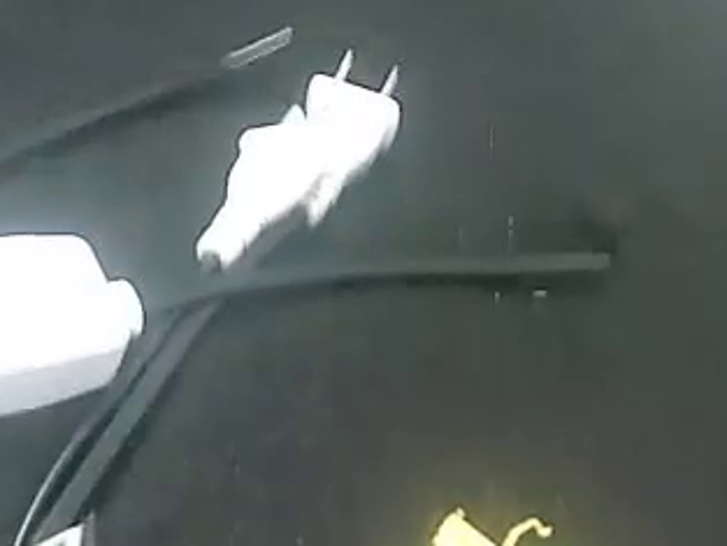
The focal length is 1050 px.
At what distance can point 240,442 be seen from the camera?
212 millimetres

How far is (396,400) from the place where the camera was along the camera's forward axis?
235 mm

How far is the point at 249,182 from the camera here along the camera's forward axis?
0.805 ft

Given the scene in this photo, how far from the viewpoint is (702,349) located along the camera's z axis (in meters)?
0.28

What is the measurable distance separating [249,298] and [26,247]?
0.06 m

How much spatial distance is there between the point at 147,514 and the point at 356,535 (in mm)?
43

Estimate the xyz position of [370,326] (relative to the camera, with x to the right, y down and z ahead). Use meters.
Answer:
(0.002, 0.012, 0.245)

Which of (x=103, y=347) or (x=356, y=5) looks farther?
(x=356, y=5)

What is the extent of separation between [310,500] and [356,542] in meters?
0.01

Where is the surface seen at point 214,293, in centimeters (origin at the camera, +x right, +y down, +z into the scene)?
(-3.2, 0.4, 23.2)

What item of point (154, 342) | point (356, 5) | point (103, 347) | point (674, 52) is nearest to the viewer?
point (103, 347)

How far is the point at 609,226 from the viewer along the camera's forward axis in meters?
0.30

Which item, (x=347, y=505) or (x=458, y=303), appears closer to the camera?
(x=347, y=505)

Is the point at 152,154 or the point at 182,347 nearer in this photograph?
the point at 182,347

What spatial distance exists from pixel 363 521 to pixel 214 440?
34 mm

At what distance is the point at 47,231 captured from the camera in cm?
22.6

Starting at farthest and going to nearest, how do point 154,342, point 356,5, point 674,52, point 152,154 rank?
point 674,52, point 356,5, point 152,154, point 154,342

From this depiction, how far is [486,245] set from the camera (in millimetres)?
277

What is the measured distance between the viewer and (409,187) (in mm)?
280

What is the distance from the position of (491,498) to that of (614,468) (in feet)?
0.11

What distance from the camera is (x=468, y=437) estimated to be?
0.775 ft

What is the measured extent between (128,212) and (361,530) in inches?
3.49

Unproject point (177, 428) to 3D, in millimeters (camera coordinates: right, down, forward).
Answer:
(-37, 31, 208)
